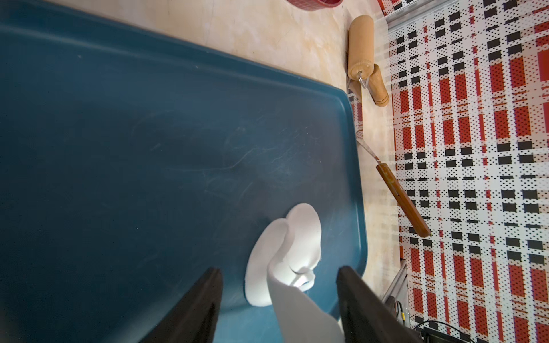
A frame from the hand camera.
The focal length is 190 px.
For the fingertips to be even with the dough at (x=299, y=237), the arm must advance 7.8 cm.
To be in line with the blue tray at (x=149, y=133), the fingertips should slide 6.9 cm to the left.
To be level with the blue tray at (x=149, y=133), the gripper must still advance 3.7 cm.
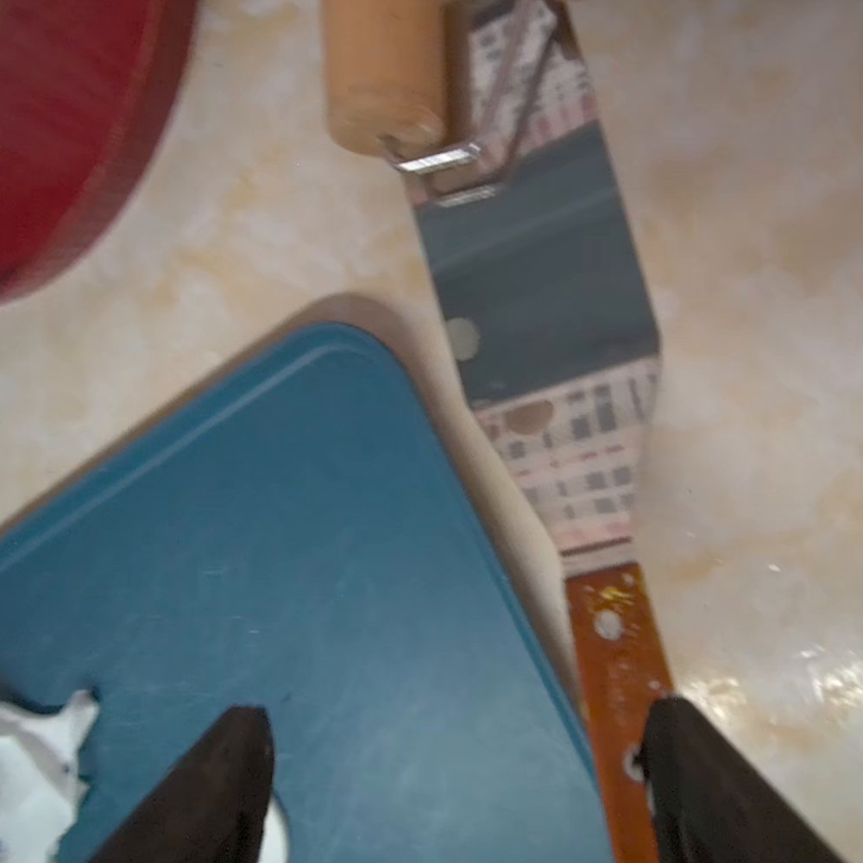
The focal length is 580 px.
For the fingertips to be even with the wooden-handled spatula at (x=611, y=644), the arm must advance 5.0 cm.
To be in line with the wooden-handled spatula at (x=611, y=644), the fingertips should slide 4.2 cm to the right.
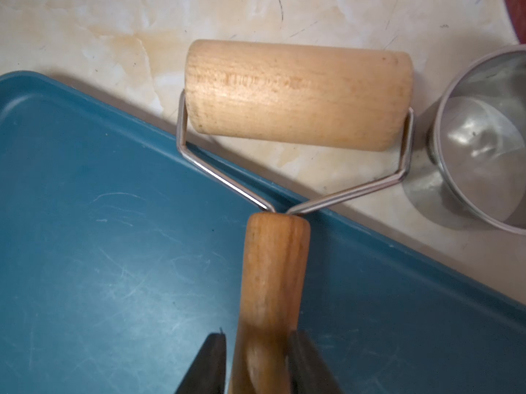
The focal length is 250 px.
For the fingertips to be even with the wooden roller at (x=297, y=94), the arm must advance 5.3 cm.
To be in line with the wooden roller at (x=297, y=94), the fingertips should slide 1.8 cm to the right.
